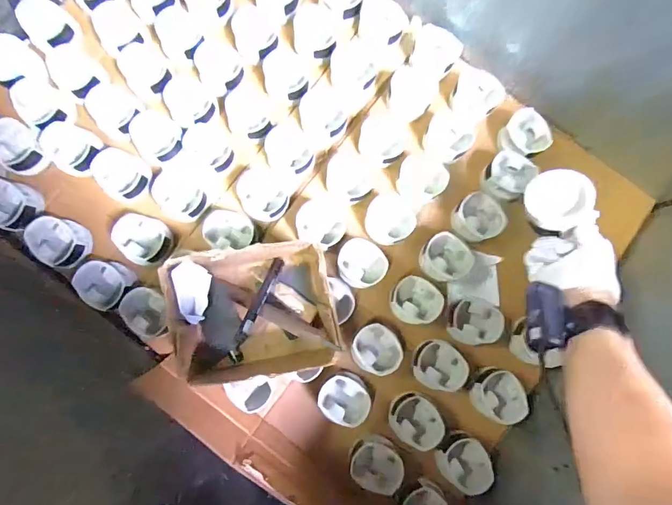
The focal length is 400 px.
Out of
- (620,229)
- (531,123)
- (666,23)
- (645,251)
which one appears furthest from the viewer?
(620,229)

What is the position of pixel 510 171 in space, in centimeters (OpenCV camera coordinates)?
(29.1, -13.5, 67.3)

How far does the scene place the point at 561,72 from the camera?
658 mm

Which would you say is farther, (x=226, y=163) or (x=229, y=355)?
(x=226, y=163)

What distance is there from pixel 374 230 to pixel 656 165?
0.479m

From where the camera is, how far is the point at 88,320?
62.1 cm

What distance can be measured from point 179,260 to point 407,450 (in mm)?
445

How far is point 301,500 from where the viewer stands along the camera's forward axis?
0.558 meters

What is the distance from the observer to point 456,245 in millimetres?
648

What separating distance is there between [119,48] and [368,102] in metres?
0.421

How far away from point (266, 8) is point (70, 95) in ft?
1.168

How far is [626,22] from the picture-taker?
55.2 centimetres

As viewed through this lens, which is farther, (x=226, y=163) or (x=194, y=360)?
(x=226, y=163)

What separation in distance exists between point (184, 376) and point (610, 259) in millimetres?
524

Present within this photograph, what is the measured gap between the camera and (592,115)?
2.215 ft

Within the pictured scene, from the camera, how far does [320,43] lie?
2.312 ft

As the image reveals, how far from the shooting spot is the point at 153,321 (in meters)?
0.632

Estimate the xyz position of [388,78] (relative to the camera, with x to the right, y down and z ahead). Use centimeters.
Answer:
(9.2, -30.4, 70.8)

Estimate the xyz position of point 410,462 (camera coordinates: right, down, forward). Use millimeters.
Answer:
(115, 324, 622)

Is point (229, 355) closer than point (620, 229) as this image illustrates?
Yes

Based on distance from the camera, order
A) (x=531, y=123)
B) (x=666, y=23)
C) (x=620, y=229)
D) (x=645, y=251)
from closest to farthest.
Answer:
(x=666, y=23) < (x=645, y=251) < (x=531, y=123) < (x=620, y=229)

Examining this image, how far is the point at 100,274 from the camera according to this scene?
625 millimetres

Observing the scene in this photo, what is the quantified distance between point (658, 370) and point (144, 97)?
2.816ft
